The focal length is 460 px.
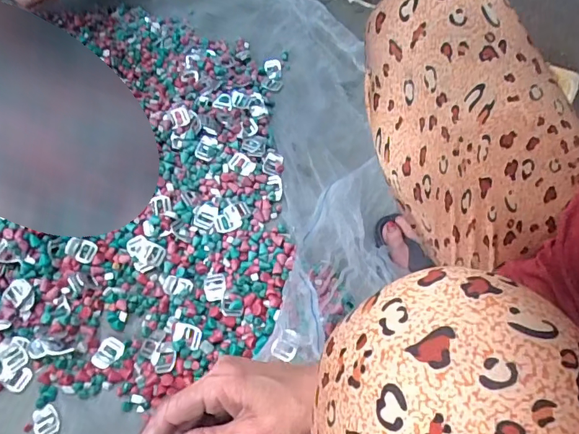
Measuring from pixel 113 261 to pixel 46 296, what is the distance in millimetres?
93

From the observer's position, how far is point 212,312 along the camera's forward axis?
0.609 meters

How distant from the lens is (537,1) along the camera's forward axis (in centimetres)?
113.1

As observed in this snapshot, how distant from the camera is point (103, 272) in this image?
64.1cm

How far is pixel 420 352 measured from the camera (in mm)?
155

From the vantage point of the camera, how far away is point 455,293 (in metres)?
0.168

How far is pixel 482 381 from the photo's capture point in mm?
145

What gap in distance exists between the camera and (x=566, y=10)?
46.34 inches

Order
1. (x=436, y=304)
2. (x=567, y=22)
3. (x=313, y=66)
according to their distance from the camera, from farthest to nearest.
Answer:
(x=567, y=22), (x=313, y=66), (x=436, y=304)

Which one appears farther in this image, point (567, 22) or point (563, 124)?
point (567, 22)

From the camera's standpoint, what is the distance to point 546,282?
0.321 meters

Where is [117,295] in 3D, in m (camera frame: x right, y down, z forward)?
(-0.234, 0.107, 0.631)

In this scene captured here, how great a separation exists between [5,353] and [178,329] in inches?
8.73

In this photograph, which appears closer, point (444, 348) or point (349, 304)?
point (444, 348)

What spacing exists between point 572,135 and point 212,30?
73.4 centimetres

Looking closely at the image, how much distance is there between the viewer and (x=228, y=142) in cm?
73.5

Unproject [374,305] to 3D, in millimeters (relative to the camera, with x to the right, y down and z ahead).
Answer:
(34, 36, 185)

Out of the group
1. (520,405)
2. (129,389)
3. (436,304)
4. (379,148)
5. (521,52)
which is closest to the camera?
(520,405)

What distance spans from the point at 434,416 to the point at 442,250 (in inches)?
10.00

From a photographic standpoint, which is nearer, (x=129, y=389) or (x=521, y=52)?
(x=521, y=52)

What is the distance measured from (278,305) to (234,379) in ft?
1.054

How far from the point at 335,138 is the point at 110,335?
0.454 m

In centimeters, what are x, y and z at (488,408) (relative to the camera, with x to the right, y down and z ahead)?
(6.2, 6.0, 14.3)
